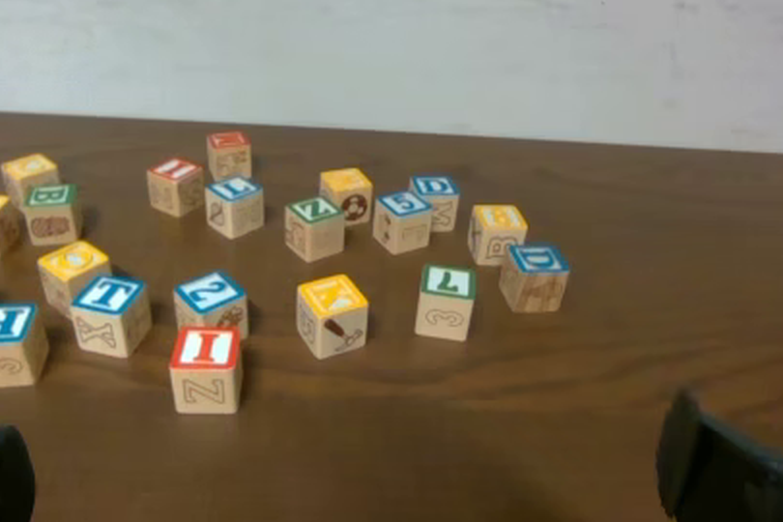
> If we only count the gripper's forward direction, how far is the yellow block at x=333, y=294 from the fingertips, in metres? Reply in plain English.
The fingertips would draw level with the yellow block at x=333, y=294 after a forward move of 0.225 m.
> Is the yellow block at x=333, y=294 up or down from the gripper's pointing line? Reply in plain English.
To aim directly at the yellow block at x=333, y=294, the end effector must shift, in its own frame, down.
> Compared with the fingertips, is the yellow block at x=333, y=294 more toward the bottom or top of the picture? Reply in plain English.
The yellow block at x=333, y=294 is closer to the top edge than the fingertips.
